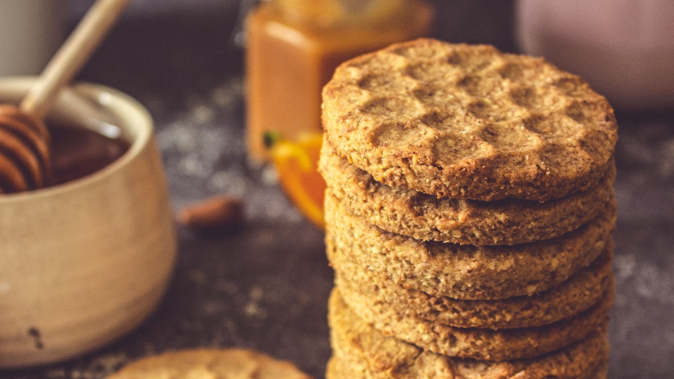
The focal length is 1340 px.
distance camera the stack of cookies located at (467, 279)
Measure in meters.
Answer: 0.291 m
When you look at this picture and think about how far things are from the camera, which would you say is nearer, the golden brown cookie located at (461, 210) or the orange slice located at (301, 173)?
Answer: The golden brown cookie
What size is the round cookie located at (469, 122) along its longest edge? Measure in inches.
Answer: 2.5 in
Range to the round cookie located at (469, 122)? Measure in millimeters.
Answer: 296 mm
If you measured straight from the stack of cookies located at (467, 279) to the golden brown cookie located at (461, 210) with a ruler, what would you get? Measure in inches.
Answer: 0.6 in
